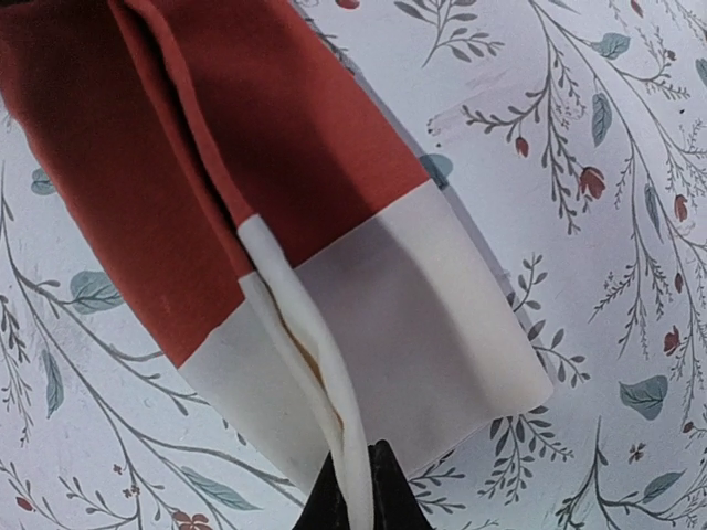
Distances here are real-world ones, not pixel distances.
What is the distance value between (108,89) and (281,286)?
0.082 metres

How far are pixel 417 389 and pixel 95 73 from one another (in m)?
0.139

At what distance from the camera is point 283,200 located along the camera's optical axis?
9.5 centimetres

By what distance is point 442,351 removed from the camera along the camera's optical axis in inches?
4.02

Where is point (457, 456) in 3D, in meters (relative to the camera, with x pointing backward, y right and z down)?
(-0.109, 0.034, 0.064)

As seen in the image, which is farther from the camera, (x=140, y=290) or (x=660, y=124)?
(x=660, y=124)

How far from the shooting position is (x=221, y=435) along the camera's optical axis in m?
0.104

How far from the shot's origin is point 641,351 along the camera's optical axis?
0.373ft

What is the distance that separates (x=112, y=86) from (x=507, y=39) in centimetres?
13.2

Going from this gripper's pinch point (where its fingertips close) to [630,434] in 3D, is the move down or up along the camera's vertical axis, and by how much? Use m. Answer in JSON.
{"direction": "down", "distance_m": 0.018}

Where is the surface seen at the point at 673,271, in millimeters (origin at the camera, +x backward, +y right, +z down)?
(-115, 129, 4)

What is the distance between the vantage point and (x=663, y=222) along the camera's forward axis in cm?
11.4

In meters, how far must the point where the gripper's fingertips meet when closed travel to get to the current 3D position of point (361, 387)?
0.019

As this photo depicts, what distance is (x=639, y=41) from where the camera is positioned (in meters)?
0.114

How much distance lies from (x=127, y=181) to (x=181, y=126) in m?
0.022

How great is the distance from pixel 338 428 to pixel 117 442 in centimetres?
8.2

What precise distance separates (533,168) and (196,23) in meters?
0.115

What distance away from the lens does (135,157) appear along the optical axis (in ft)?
0.299

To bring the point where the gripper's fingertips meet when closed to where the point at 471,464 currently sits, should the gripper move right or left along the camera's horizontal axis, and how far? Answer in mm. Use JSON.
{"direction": "right", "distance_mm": 37}

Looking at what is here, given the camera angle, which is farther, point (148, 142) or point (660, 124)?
point (660, 124)

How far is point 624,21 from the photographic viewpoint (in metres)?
0.113

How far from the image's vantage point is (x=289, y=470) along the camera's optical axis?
0.323 ft

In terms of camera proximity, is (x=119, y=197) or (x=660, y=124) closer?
(x=119, y=197)

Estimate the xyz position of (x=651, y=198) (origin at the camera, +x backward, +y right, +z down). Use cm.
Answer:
(-11.3, 11.5, -2.5)

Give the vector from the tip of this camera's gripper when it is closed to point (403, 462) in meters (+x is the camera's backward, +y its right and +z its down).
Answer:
(-0.012, 0.014, 0.010)
